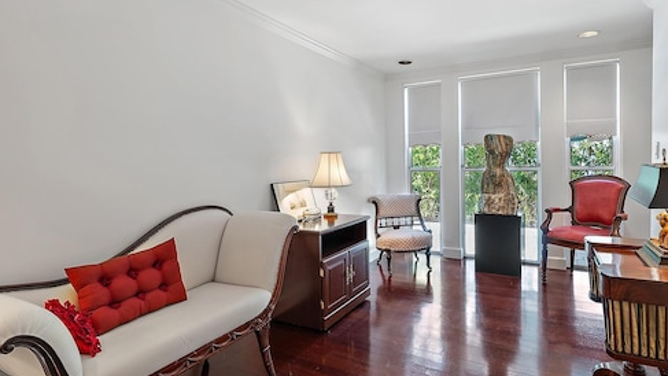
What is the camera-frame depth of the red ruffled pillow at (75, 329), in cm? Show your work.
Opposite edges: (51, 298), (96, 355)
Real size across the view ≈ 30.9 cm
Size in the image = √((96 - 51)² + (355 - 298)²) = 73 px
Focal length ≈ 350 px
Depth = focal length · real size / size in the image = 350 · 30.9 / 73 = 148.2 cm
